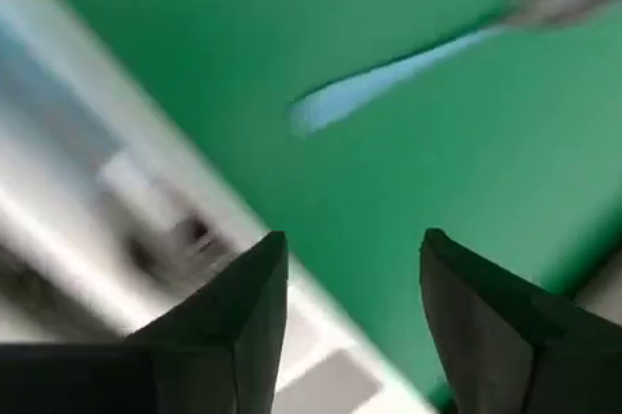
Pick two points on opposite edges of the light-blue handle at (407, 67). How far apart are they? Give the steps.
True size ≈ 10.7 cm
Edges: (292, 121), (498, 26)
Size in pixels = sqrt((498 - 292)^2 + (121 - 26)^2) = 227 px
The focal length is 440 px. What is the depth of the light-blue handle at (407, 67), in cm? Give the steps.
Depth = focal length * true size / size in pixels = 440 * 10.7 / 227 = 20.7 cm
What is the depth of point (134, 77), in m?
0.175
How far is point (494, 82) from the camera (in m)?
0.217
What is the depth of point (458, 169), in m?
0.233
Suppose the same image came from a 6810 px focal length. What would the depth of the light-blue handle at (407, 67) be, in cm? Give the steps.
Depth = focal length * true size / size in pixels = 6810 * 10.7 / 227 = 321.0 cm
